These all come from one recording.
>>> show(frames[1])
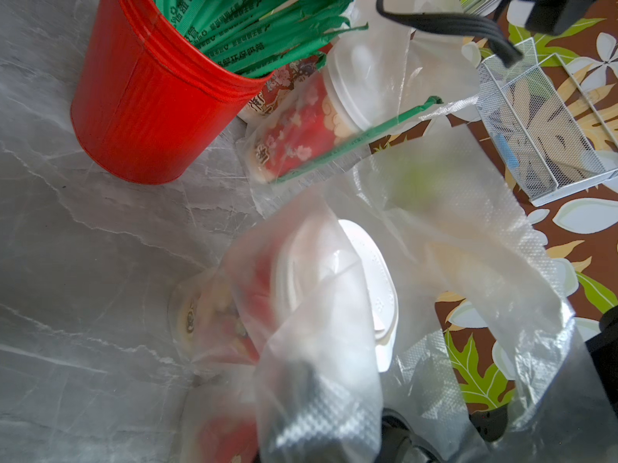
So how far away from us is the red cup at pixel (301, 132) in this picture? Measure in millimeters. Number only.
291
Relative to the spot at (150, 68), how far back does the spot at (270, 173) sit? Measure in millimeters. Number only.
189
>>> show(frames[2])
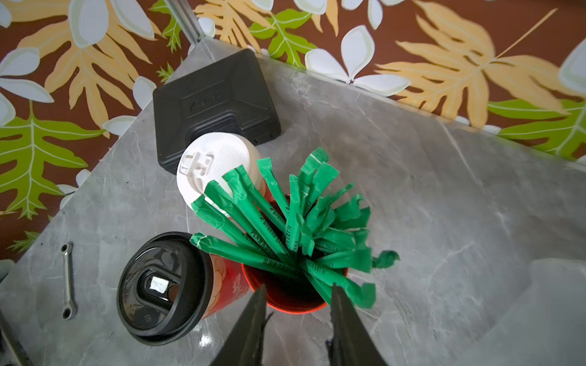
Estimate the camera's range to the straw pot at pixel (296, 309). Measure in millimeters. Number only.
187
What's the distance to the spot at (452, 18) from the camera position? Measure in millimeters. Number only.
275
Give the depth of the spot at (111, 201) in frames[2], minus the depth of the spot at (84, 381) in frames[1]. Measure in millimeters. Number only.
265
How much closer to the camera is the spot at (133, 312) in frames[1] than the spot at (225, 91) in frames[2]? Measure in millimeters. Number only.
189
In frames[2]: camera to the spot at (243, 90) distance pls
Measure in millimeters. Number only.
392
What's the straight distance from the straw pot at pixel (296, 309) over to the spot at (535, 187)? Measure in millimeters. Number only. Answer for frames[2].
402
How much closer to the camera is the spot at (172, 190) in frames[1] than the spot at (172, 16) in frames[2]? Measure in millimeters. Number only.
278
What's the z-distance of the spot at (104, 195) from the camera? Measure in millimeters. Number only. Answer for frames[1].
218
